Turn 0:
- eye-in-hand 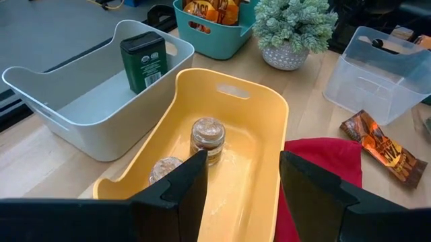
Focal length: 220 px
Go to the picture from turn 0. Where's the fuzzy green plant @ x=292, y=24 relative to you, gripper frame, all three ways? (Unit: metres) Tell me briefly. It's 0.115 m right, 0.087 m up and 0.303 m forward.
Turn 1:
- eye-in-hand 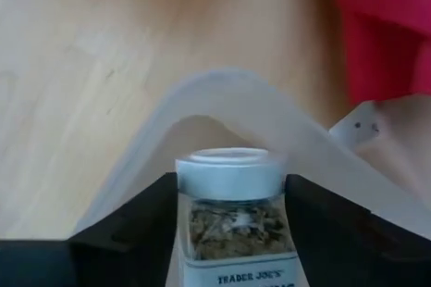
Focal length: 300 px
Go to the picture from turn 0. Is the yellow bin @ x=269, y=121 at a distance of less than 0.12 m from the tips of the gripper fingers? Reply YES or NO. NO.
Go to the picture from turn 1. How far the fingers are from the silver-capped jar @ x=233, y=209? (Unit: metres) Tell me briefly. I estimate 0.015 m.
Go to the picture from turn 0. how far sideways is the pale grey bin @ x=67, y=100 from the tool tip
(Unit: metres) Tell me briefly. That's 0.228 m left.
